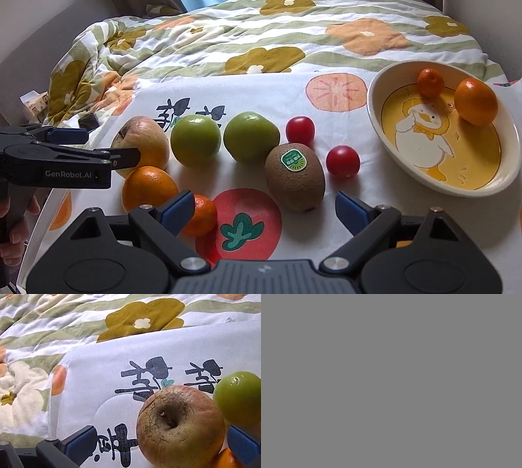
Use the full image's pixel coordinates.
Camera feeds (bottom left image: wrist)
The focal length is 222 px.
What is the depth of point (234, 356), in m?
0.28
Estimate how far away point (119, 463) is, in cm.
19.9
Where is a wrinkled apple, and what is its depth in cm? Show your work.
Location: (180, 429)
Endpoints: (155, 467), (204, 392)
Span in the image = sqrt((204 - 155)**2 + (467 - 392)**2) = 90 px
True span ~ 6.9 cm
Distance = focal length * true span / span in the image = 222 * 6.9 / 90 = 17.0 cm
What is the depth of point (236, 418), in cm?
19.2
